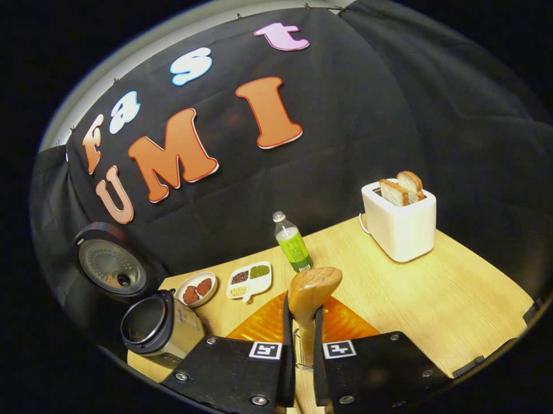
need distance pixel (225, 265) to pixel (346, 342)
In m, please.

0.72 m

need distance pixel (261, 214) to pixel (169, 319)
In m, please.

0.53 m

need distance pixel (320, 234) to pixel (208, 153)
In m, please.

0.53 m

Compared with pixel (208, 153), is pixel (261, 214) closer to the camera?

nope

What's the camera depth reading for pixel (169, 319)? In m, please.

0.26 m

What's the range from the camera to pixel (320, 234)? In m, please.

0.66 m

